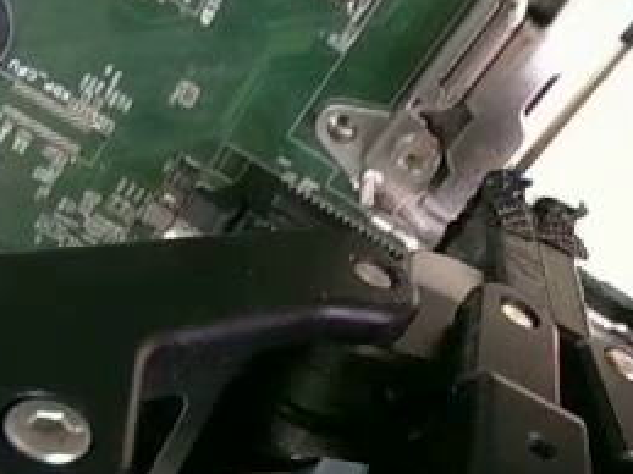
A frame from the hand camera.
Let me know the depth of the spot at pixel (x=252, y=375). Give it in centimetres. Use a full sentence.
The distance between the lens and the spot at pixel (x=252, y=375) is 10.7 centimetres.
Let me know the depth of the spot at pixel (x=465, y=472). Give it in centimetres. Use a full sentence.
The distance between the lens and the spot at pixel (x=465, y=472) is 8.2 centimetres.
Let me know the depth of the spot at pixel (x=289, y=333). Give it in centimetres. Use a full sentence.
The distance between the lens and the spot at pixel (x=289, y=333) is 9.9 centimetres.
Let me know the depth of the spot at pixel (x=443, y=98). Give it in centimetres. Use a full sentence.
The distance between the lens and the spot at pixel (x=443, y=98) is 16.0 centimetres.
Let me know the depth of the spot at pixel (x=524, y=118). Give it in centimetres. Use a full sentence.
The distance between the lens and the spot at pixel (x=524, y=118) is 15.8 centimetres.
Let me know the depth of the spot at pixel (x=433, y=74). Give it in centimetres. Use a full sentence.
The distance between the lens and the spot at pixel (x=433, y=74) is 16.0 centimetres.
